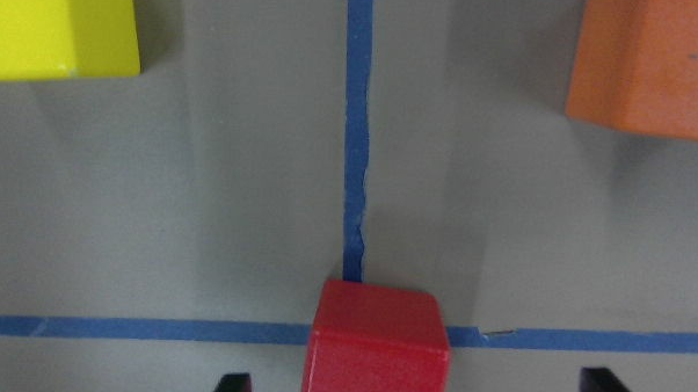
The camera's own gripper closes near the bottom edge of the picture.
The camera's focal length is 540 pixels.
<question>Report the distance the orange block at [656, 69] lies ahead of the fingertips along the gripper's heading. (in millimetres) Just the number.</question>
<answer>13</answer>
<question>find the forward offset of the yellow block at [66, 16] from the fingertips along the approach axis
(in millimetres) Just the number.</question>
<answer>14</answer>
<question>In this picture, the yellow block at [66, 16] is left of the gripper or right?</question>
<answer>left</answer>
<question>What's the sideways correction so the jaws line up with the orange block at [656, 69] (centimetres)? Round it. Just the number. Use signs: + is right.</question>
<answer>7</answer>
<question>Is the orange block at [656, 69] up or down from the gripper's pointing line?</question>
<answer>up</answer>
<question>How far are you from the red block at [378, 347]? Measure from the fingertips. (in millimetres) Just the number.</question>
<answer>26</answer>
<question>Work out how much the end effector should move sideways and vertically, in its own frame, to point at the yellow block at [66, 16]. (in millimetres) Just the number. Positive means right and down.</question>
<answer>[-104, -109]</answer>
